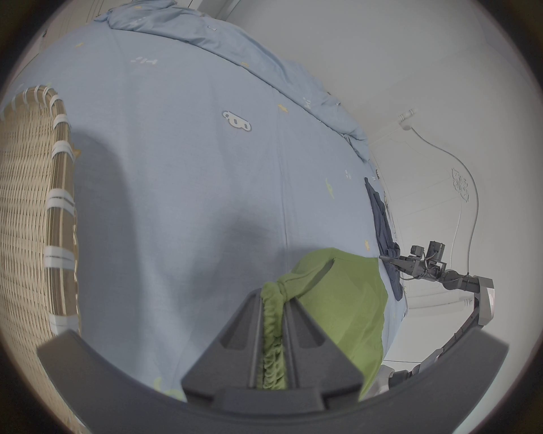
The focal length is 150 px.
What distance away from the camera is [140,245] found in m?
0.09

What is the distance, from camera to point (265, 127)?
24.7cm

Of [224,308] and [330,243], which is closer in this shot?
[224,308]

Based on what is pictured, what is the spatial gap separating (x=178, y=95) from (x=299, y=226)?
0.27m

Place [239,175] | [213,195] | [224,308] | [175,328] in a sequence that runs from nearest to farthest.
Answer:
[175,328], [224,308], [213,195], [239,175]

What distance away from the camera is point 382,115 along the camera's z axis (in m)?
0.98

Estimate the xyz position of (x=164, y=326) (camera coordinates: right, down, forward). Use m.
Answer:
(-0.089, 0.088, 0.082)

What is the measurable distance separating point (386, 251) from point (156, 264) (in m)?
0.70

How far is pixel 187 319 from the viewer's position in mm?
96

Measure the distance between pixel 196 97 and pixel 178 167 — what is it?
5.43 inches

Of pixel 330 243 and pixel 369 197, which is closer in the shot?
pixel 330 243

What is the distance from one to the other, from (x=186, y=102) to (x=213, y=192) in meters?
0.15

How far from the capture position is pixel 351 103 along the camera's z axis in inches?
48.16

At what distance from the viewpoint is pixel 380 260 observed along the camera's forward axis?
456 mm

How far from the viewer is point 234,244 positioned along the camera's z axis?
0.15 m

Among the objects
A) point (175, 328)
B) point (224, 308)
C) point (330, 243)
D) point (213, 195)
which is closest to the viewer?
point (175, 328)

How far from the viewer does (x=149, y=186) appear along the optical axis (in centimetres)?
10.7

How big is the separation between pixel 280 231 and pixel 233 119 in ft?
0.62

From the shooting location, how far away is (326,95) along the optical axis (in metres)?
0.52

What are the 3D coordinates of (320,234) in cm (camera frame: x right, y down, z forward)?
(7.9, 3.0, 24.5)

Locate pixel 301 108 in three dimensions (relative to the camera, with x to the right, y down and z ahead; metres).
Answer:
(0.090, -0.360, 0.415)

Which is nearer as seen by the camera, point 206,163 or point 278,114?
point 206,163

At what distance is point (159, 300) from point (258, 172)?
7.23 inches
